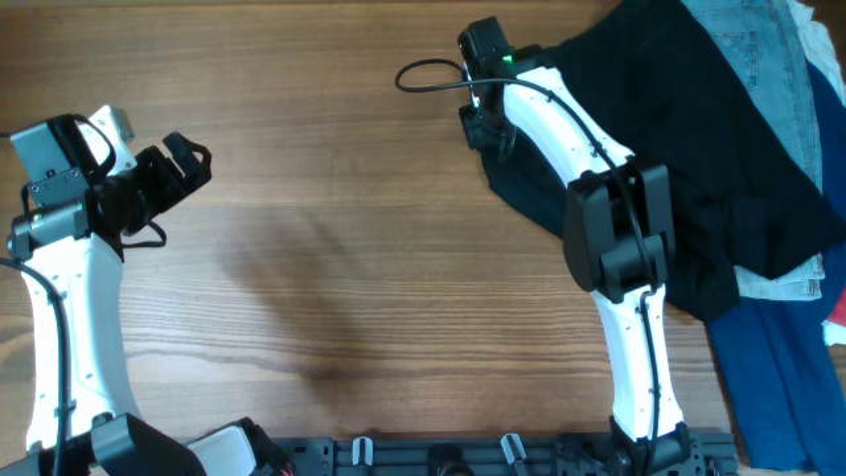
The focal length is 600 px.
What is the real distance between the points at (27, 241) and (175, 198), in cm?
19.4
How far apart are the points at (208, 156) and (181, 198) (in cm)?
8.4
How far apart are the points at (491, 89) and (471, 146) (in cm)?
17.5
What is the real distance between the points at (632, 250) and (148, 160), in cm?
52.6
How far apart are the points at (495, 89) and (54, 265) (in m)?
0.48
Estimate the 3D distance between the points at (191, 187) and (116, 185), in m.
0.08
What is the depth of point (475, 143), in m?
0.88
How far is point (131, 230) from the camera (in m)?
0.71
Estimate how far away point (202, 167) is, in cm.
69.6
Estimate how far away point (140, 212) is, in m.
0.65
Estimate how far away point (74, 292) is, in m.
0.47
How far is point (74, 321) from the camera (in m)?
0.45
